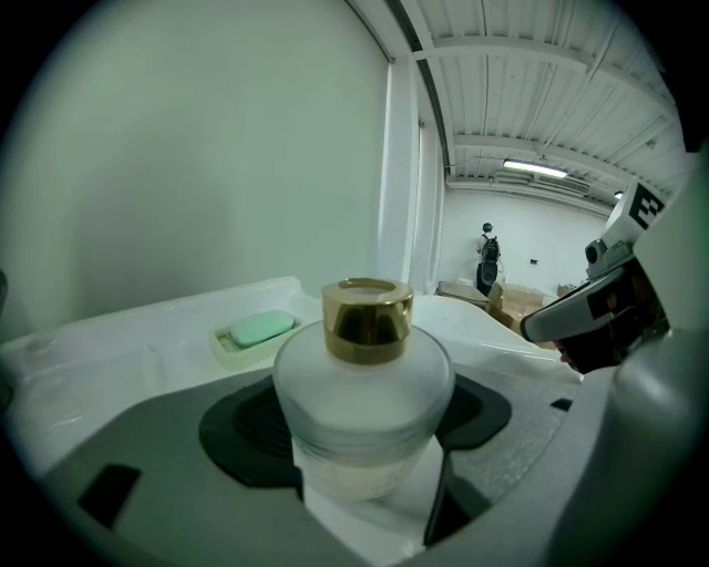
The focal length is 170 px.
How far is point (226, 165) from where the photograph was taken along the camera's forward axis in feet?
0.903

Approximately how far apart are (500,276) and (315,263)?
430.1cm

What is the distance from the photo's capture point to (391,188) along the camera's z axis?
1.010 metres

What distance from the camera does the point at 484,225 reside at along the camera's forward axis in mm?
3110

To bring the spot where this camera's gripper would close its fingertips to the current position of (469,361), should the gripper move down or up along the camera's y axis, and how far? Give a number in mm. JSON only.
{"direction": "down", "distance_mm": 44}

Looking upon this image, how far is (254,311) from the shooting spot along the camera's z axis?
246 millimetres

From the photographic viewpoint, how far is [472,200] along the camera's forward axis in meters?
3.218

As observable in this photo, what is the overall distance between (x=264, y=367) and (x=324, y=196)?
586 millimetres

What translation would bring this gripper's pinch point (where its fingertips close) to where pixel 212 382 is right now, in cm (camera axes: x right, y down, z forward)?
(-15.5, 4.9, 1.5)

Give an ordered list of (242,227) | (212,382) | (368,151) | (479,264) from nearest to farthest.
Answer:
(212,382)
(242,227)
(368,151)
(479,264)

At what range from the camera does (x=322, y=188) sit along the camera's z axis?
56.2 cm

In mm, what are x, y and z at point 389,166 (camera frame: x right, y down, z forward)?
(226, -783, 982)

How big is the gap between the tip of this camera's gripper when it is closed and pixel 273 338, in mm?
138

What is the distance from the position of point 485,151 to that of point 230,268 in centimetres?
393.6

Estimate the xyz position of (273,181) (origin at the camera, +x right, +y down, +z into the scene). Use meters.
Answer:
(-0.226, -0.280, 0.390)

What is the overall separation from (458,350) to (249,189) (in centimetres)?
52.9

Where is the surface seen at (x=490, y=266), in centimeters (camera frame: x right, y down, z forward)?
(284.5, -35.0, 298.1)

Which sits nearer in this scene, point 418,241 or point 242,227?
point 242,227

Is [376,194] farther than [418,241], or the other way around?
[418,241]

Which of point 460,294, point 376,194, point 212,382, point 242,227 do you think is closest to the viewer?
point 212,382

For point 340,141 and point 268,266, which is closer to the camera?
point 268,266

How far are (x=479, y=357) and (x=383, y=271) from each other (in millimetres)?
971

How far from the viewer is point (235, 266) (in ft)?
1.155

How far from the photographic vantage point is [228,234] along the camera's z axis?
1.063 feet

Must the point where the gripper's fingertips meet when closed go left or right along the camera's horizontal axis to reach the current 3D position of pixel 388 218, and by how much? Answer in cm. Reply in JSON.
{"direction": "right", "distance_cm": 20.7}

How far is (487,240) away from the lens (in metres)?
3.032

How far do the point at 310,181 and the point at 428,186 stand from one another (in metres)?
1.875
